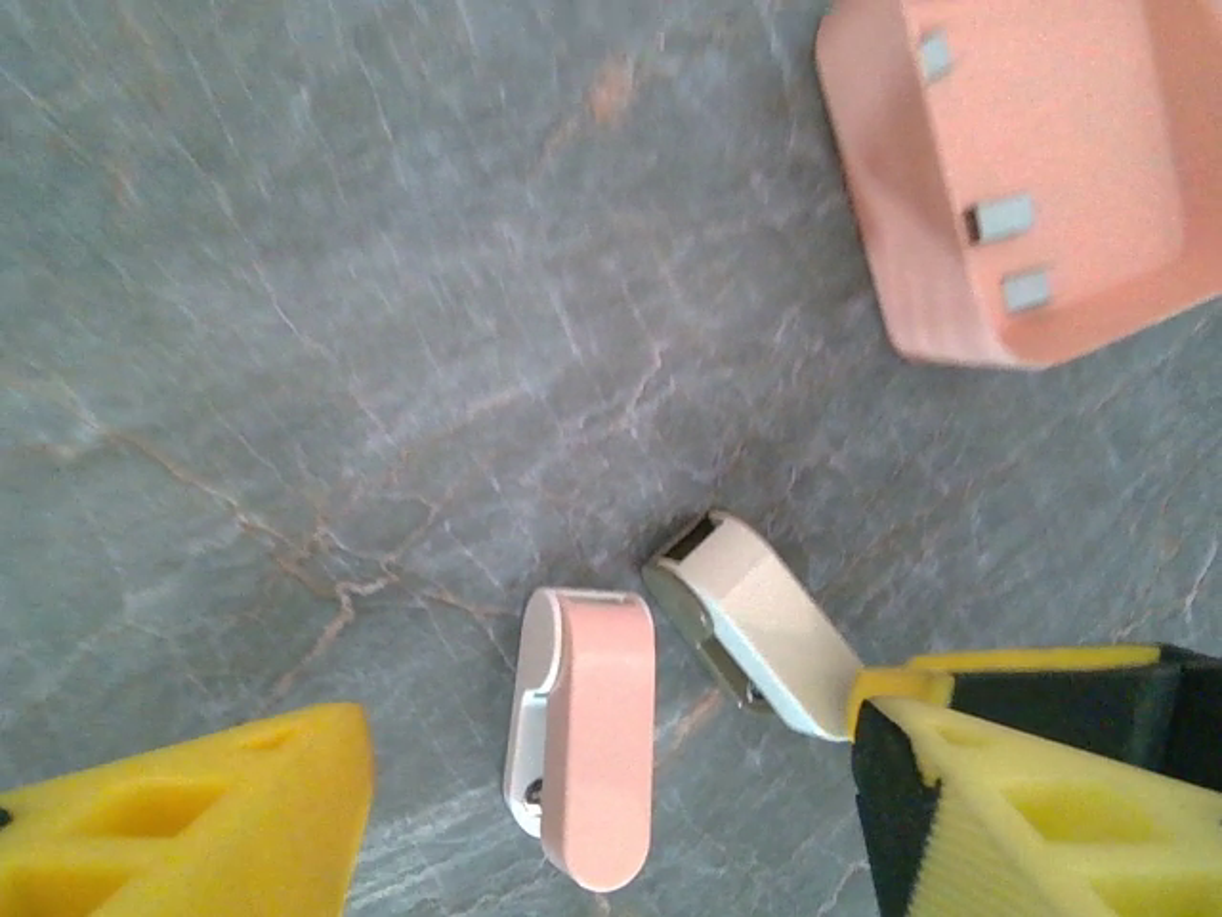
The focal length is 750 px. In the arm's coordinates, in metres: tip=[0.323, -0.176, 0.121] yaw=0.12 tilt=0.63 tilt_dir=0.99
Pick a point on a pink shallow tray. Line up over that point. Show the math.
Pink shallow tray: pixel (1058, 123)
Where the gripper would land: (435, 605)
Gap right in the picture ≈ 0.231 m
Gap up in the picture ≈ 0.161 m
Picture right, in the arm's axes = (cos(yaw), sin(yaw)) = (cos(0.12), sin(0.12)) = (0.993, 0.120)
Picture up, in the arm's axes = (-sin(yaw), cos(yaw)) = (-0.120, 0.993)
Move = gap right × picture right + gap up × picture up = 0.231 × (0.993, 0.120) + 0.161 × (-0.120, 0.993) = (0.210, 0.188) m
New position = tip + move = (0.323, -0.176) + (0.210, 0.188) = (0.533, 0.012) m
Distance to move = √(0.210² + 0.188²) = 0.282 m
Lined up to begin with (within 0.02 m)? 0.282 ≥ 0.02, so no
